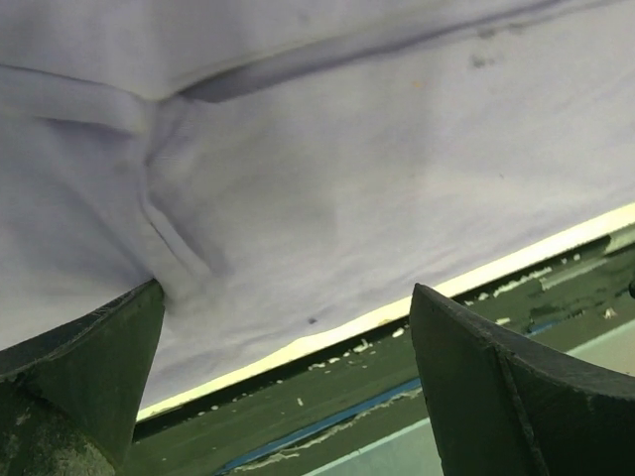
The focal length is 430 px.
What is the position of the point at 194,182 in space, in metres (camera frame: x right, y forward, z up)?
(-0.042, 0.145, 0.019)

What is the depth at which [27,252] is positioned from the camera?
0.443ft

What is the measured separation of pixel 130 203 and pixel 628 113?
0.757ft

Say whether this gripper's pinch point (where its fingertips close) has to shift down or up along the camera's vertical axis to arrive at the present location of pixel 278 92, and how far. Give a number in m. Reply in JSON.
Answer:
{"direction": "up", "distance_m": 0.066}

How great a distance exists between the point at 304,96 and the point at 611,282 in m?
0.294

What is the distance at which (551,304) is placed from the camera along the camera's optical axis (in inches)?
12.13

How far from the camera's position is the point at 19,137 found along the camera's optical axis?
0.377 ft

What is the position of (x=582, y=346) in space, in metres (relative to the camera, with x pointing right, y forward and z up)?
(0.222, 0.372, -0.091)

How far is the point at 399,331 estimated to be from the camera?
256mm

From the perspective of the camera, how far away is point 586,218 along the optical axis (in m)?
0.260

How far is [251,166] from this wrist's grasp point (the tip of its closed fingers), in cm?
4.6

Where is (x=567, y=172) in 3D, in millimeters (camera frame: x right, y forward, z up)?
(126, 226, 33)

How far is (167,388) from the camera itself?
0.197 meters

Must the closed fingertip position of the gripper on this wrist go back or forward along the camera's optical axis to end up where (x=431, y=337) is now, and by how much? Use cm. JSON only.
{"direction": "back", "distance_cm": 2.1}

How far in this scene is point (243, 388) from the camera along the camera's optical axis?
229 millimetres

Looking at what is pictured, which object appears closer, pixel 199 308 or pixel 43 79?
pixel 43 79

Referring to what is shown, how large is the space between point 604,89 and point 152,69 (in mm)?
194

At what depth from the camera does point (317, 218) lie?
0.177m

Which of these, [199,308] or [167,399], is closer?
[199,308]

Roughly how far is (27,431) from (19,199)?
0.277ft

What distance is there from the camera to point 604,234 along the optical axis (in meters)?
0.281

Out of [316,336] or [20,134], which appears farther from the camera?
[316,336]

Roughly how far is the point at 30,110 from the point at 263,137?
6.9 centimetres

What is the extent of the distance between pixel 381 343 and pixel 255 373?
76 mm

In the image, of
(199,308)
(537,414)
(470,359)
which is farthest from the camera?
(199,308)

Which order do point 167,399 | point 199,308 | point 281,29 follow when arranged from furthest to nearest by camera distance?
point 167,399 → point 199,308 → point 281,29

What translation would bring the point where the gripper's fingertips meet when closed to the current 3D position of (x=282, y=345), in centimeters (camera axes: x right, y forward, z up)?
(-0.6, 6.3, -3.5)
